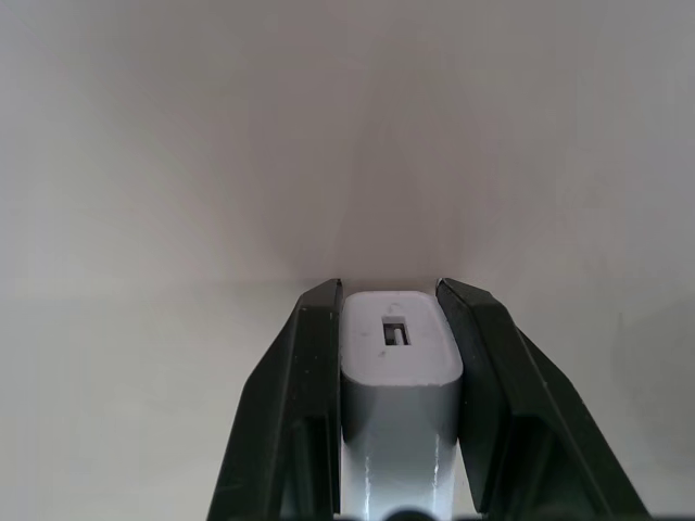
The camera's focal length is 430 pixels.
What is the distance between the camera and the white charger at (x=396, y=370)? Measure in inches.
about 3 in
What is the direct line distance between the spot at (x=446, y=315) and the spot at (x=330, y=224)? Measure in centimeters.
about 3 cm
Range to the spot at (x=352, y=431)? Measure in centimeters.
about 8 cm
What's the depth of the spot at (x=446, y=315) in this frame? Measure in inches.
about 4 in
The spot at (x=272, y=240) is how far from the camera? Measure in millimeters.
about 100 mm
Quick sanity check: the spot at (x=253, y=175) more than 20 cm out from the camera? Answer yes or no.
no
